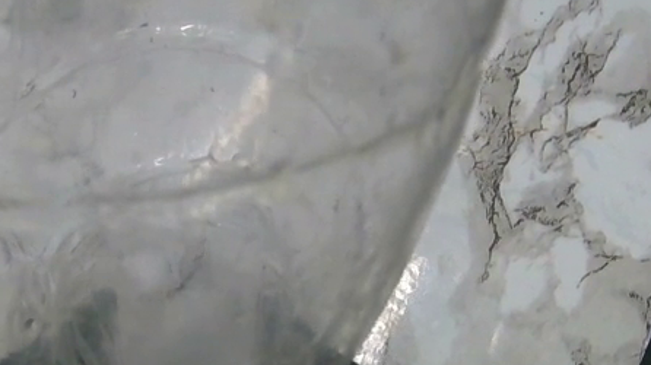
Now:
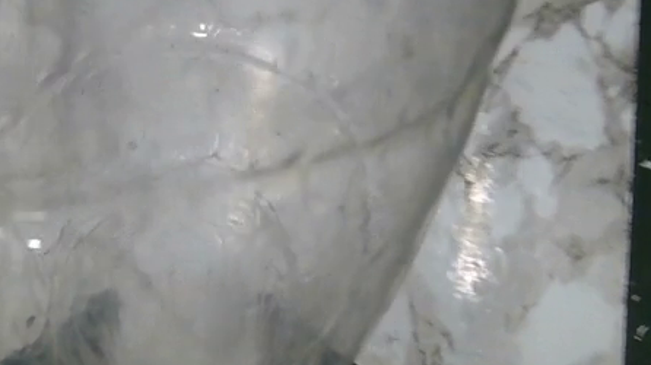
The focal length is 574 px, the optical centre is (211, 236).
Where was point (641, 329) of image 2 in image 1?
out of view
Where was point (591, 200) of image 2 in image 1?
[616, 311]
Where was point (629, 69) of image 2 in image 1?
out of view
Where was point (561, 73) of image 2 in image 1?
[632, 166]
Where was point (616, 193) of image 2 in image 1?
[644, 314]
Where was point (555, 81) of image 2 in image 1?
[623, 171]
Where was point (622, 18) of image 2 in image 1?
out of view
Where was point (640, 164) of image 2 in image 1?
out of view
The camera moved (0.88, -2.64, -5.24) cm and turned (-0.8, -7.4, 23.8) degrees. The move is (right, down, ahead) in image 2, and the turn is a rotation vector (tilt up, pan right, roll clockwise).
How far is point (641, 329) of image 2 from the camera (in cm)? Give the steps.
In image 1: out of view, so can't triangulate
Depth ≈ 22.0 cm
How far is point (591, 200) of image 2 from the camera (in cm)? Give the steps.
In image 1: (616, 311)
Lens distortion: small
Without the rotation = (616, 311) rotated by (0.8, 7.4, -23.8) degrees = (731, 106)
Shift in x = 731 − 591 = 140 px
Pixels from centre = 731 − 211 = 520 px
Depth = (focal length × move right − pixels from centre × move ahead) / shift = (574 × 0.88 − 520 × (-5.24)) / 140 = (505.12 − (-2724.8)) / 140 = 3229.92 / 140 = 23.1 cm
